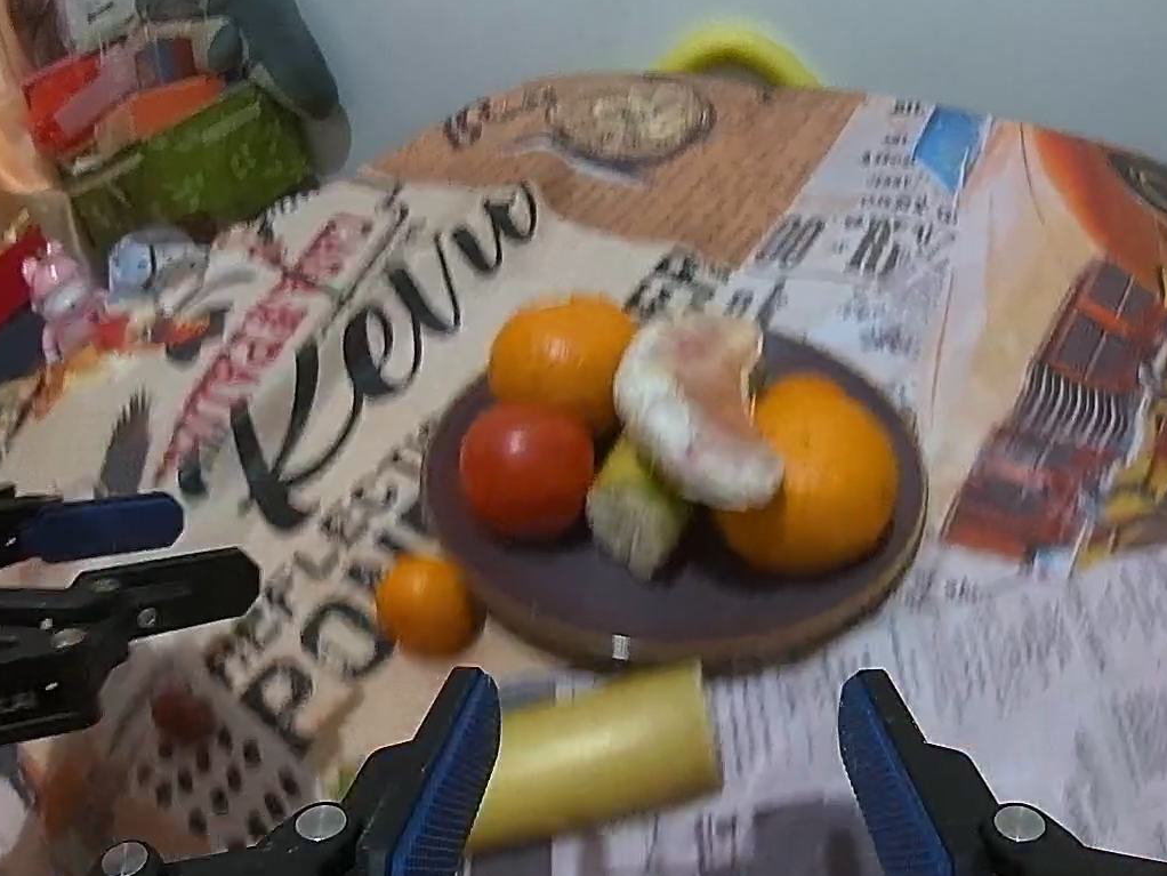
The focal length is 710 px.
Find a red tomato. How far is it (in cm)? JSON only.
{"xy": [523, 464], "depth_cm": 22.6}
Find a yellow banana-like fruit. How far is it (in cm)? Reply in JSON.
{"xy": [593, 762], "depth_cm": 17.5}
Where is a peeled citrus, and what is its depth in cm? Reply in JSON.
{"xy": [703, 419], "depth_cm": 21.2}
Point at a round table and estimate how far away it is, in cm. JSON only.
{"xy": [1143, 672], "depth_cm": 20.1}
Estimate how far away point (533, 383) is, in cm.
25.8
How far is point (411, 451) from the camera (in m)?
0.297
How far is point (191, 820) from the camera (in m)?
0.182
